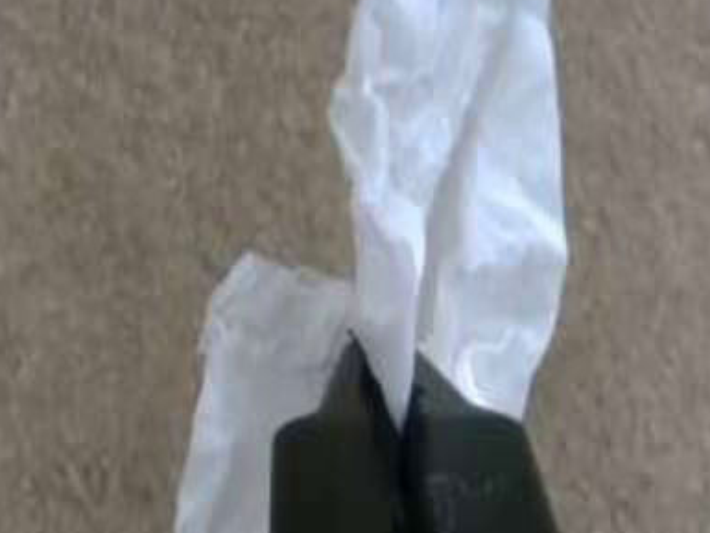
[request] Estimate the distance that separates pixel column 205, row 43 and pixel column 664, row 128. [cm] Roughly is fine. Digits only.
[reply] 12
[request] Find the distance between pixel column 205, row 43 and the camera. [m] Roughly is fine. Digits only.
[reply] 0.22
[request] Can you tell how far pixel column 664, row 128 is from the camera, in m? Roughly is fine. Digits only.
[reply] 0.25
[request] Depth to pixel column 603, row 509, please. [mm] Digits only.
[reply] 215
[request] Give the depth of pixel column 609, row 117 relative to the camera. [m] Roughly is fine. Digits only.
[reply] 0.24
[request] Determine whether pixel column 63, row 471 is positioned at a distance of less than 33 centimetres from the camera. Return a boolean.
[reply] True
